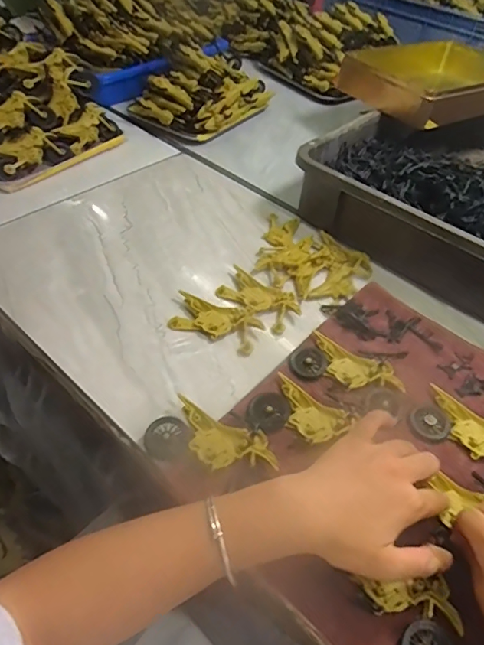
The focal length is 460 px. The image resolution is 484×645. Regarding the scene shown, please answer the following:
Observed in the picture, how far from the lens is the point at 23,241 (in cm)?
57.2

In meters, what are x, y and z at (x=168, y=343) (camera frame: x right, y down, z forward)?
(-0.078, 0.022, 0.490)

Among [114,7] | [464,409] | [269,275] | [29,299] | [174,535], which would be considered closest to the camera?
[174,535]

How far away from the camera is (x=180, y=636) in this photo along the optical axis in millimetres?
433

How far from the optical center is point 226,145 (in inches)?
32.01

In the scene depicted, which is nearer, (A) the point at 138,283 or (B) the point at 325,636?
(B) the point at 325,636

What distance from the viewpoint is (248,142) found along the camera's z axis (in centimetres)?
82.6

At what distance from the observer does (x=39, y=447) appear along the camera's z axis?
56.7cm

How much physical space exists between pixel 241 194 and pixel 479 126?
0.487m

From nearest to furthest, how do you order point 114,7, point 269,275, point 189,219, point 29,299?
point 29,299 → point 269,275 → point 189,219 → point 114,7

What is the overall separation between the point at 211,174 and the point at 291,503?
54.6 centimetres

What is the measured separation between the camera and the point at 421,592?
341mm

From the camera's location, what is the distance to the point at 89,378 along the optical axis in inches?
17.49

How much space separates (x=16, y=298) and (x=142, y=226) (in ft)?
0.637

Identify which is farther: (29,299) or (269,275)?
(269,275)

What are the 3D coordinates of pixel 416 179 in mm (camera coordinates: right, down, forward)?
(253, -208, 659)

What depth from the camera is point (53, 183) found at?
650 millimetres

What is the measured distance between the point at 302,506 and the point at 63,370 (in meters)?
0.261

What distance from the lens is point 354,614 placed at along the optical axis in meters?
0.343

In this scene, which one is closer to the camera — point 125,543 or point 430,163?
point 125,543

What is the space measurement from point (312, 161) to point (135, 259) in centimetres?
26.5

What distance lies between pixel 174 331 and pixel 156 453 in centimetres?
14.2

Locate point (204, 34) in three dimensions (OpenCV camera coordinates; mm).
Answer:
(-79, -612, 940)
